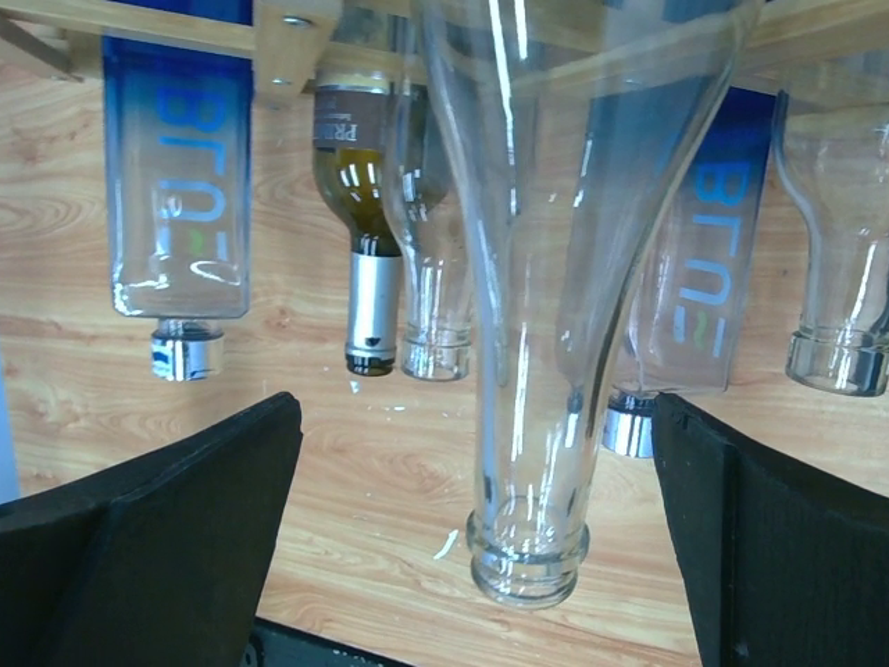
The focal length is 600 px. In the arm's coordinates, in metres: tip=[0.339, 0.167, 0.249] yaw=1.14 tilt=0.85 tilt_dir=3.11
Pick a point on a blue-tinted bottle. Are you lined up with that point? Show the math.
Blue-tinted bottle: pixel (178, 91)
Going straight down, the gripper lands at: (474, 408)
Offset right in the image ≈ -0.177 m
Offset up in the image ≈ 0.115 m
Image right, in the arm's axes = (cos(yaw), sin(yaw)) = (cos(1.14), sin(1.14)) = (0.418, 0.909)
Image up, in the arm's axes = (-sin(yaw), cos(yaw)) = (-0.909, 0.418)
Move = offset right × image right + offset up × image up = -0.177 × (0.418, 0.909) + 0.115 × (-0.909, 0.418) = (-0.179, -0.113) m
New position = tip + move = (0.339, 0.167) + (-0.179, -0.113) = (0.160, 0.054) m
Distance to move = √((-0.179)² + (-0.113)²) = 0.212 m
Lined up (within 0.02 m)? 0.212 ≥ 0.02, so no
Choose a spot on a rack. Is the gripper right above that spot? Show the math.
Rack: pixel (792, 45)
Going straight down, the gripper lands at: (474, 408)
Offset right in the image ≈ 0.069 m
Offset up in the image ≈ 0.085 m
Image right, in the arm's axes = (cos(yaw), sin(yaw)) = (cos(1.14), sin(1.14)) = (0.418, 0.909)
Image up, in the arm's axes = (-sin(yaw), cos(yaw)) = (-0.909, 0.418)
Move = offset right × image right + offset up × image up = 0.069 × (0.418, 0.909) + 0.085 × (-0.909, 0.418) = (-0.048, 0.098) m
New position = tip + move = (0.339, 0.167) + (-0.048, 0.098) = (0.291, 0.265) m
Distance to move = √((-0.048)² + 0.098²) = 0.109 m
Lined up (within 0.02 m)? 0.109 ≥ 0.02, so no
